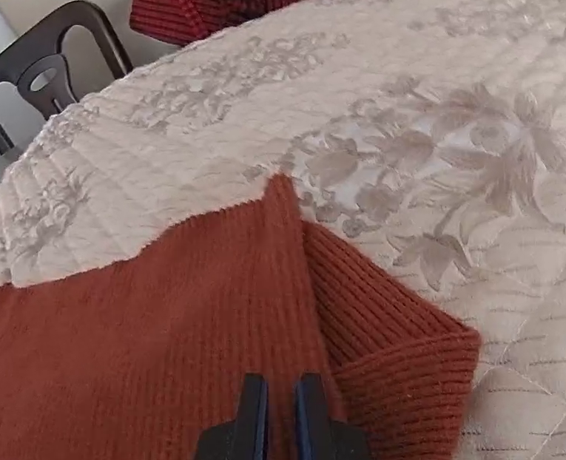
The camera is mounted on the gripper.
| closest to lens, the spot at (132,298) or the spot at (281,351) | the spot at (281,351) |
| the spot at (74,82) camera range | 0.825 m |
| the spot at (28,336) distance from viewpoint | 0.215 m |
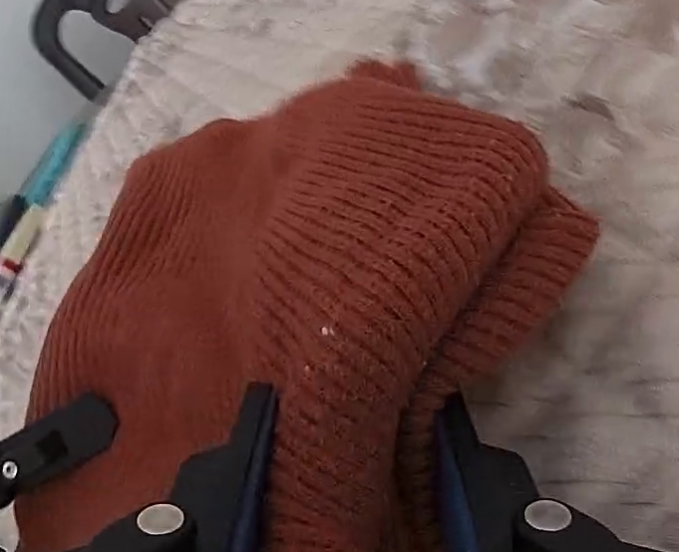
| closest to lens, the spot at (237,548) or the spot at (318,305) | the spot at (237,548) |
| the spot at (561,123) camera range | 0.157 m |
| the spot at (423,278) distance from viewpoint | 0.103 m |
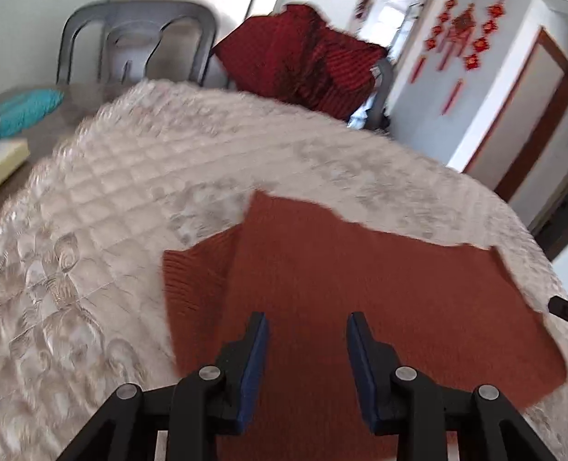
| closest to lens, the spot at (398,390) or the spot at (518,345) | the spot at (398,390) |
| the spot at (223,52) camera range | 0.576 m |
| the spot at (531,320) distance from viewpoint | 0.198 m |
